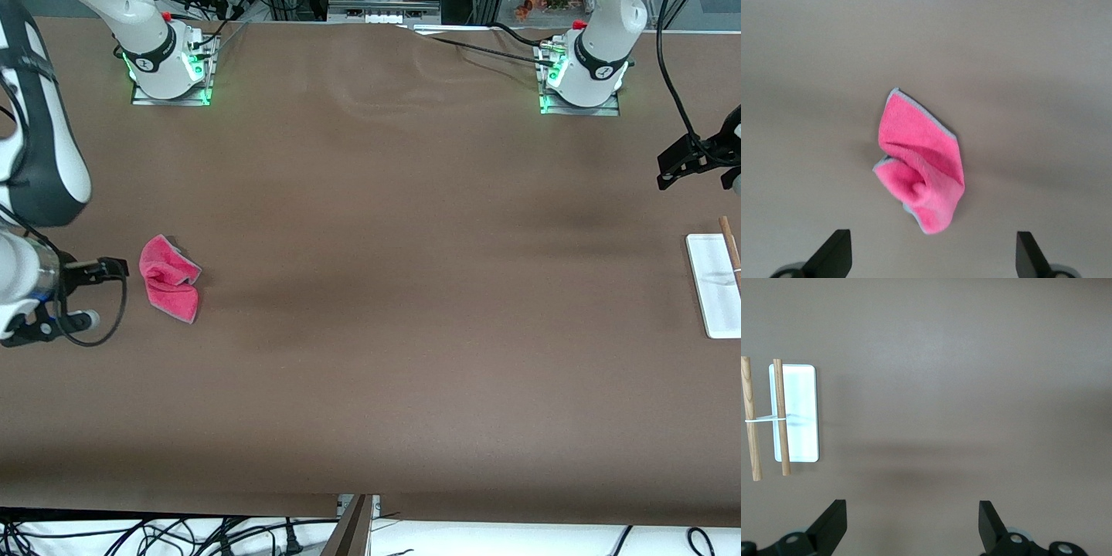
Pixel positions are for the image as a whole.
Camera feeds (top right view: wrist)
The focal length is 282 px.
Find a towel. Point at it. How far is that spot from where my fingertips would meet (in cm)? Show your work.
Where the fingertips would meet: at (936, 237), depth ~ 16.4 cm
Towel: at (921, 174), depth ~ 31.5 cm
Forward = object depth - fingertip depth = 31.5 - 16.4 = 15.1 cm
Right of the fingertips ~ -2.7 cm
Down from the fingertips ~ -1.7 cm
Straight-line distance = sqrt(forward**2 + right**2 + down**2) = sqrt(15.1**2 + (-2.7)**2 + (-1.7)**2) = 15.4 cm
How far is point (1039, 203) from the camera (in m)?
0.41
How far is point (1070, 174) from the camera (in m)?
0.39
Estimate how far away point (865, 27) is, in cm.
32.4
